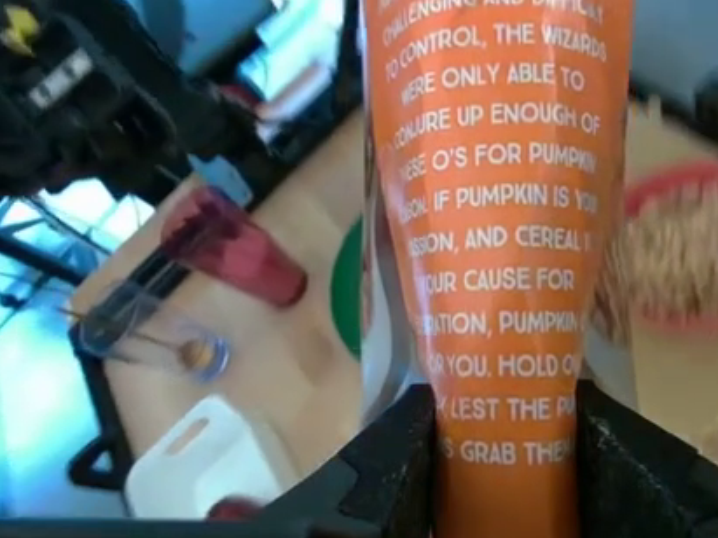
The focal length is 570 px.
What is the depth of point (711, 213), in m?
0.470
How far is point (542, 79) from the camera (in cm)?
9.0
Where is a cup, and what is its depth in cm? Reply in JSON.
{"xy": [135, 329], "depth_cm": 60.5}
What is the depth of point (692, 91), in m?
0.594
